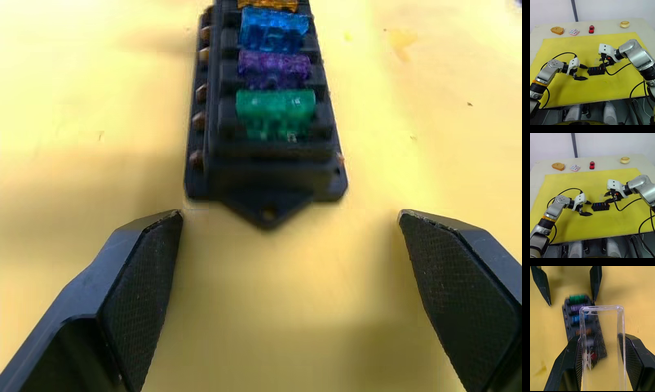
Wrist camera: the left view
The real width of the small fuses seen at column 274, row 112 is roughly 0.5 inches.
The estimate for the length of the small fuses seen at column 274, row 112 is 0.8 inches.
